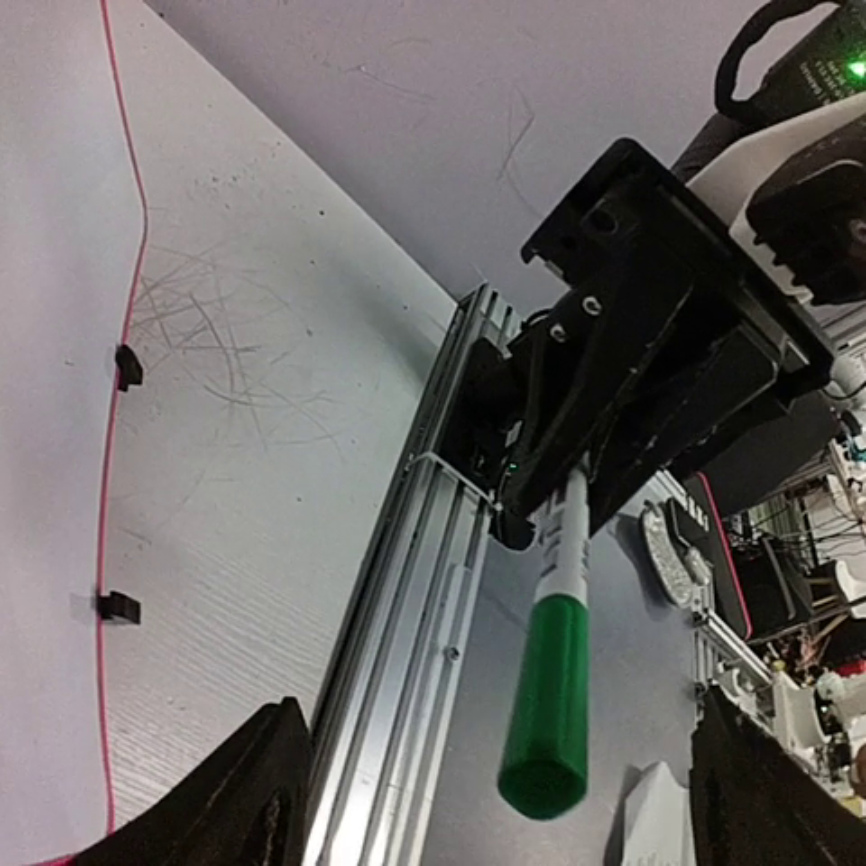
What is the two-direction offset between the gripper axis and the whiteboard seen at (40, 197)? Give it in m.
You'd move 0.212 metres to the left and 0.088 metres up.
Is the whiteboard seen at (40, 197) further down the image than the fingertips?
No.
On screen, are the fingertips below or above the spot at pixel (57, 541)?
The fingertips appear below the spot at pixel (57, 541) in the photo.
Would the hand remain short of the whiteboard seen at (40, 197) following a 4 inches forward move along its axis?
Yes
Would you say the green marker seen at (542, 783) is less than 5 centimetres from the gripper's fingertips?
Yes
